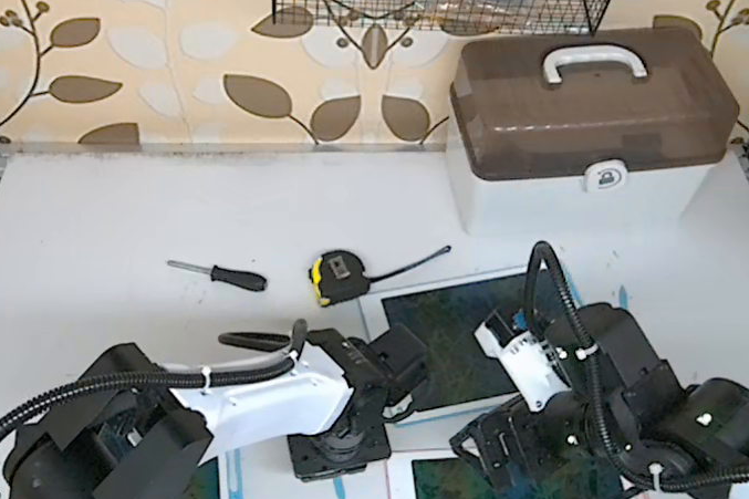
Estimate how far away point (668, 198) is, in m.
1.088
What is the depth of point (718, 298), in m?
1.059
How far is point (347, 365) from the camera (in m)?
0.676
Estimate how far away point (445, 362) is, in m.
1.002
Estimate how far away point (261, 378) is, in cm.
59.4
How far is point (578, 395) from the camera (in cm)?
63.7
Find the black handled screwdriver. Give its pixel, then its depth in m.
(253, 282), 1.061 m
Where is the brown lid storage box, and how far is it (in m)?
(550, 143), 1.092 m
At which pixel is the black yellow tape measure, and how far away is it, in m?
(337, 274), 1.048 m
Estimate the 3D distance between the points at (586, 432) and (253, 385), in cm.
27.5
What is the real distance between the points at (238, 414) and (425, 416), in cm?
45.2
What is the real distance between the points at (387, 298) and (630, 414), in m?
0.493
